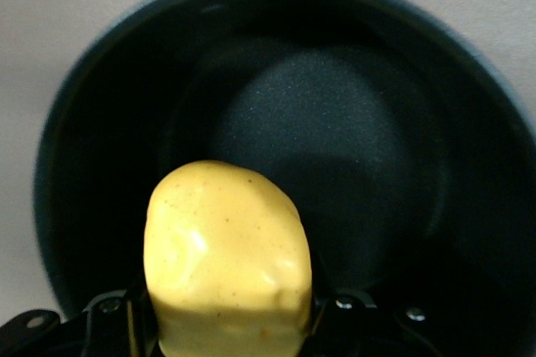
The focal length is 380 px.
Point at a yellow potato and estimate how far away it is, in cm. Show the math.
Location: (227, 263)
Endpoints: (144, 262), (309, 262)
Size in the image = 309 - 144 = 165 px
Real size ~ 5.3 cm
Distance from the camera = focal length * real size / size in the image = 380 * 5.3 / 165 = 12.2 cm
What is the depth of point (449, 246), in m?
0.172
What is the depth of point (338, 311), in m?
0.110
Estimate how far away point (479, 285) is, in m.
0.137
